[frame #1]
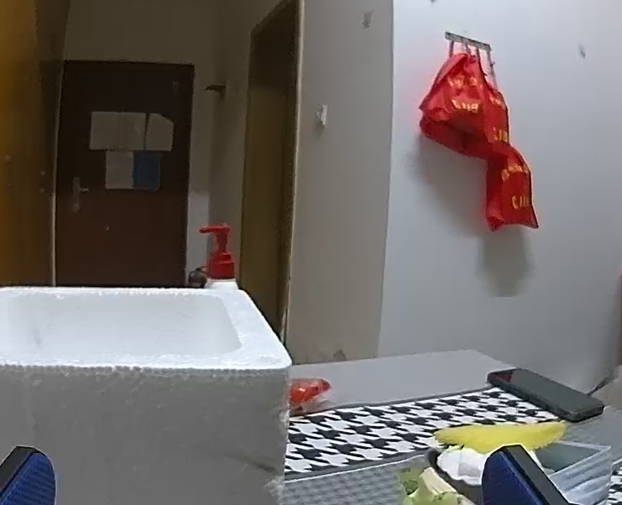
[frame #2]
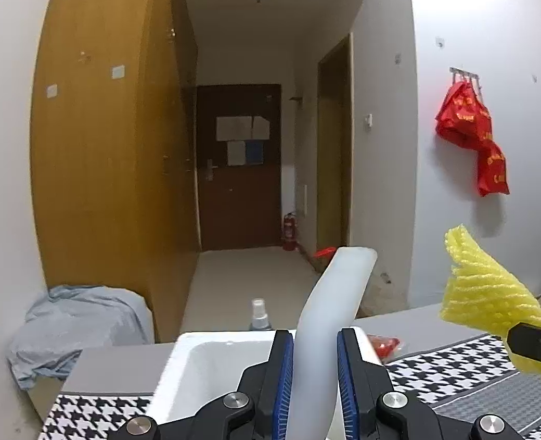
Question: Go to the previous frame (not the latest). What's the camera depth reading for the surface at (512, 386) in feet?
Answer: 2.1

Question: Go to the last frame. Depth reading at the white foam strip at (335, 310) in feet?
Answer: 0.4

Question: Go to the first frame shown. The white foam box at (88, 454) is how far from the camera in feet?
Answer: 0.6

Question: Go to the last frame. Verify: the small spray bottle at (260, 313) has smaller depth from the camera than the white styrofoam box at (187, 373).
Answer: No

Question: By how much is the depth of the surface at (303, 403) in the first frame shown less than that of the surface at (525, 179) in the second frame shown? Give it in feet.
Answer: 3.1

